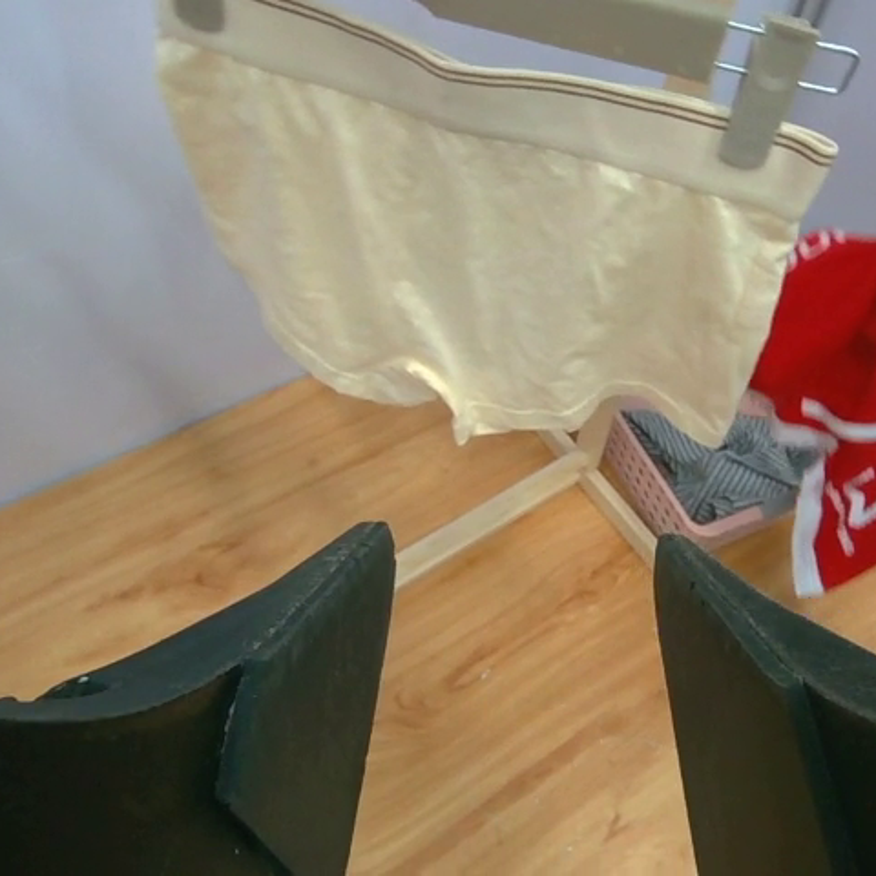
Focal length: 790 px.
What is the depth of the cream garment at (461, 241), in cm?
42.1
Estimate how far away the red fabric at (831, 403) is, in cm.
55.3
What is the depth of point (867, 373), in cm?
51.7
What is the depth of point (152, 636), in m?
0.63
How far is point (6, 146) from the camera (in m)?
0.48
